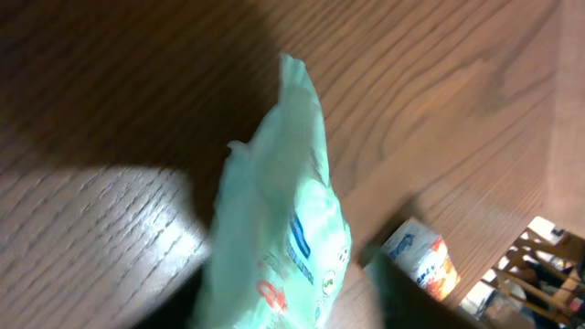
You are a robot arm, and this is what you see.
depth check: point (18, 66) vs point (458, 197), which is farther
point (458, 197)
depth check: point (129, 81) vs point (443, 199), which is farther
point (443, 199)
So how far away from us is point (237, 52) in this picture?
11.0 centimetres
Tell me how far into the scene point (260, 96) sits, measured from the camera.
12.1 centimetres
what is distance of point (185, 152) to the camera
11.4 centimetres
How far is point (185, 152) from point (129, 81)?
3.1 centimetres
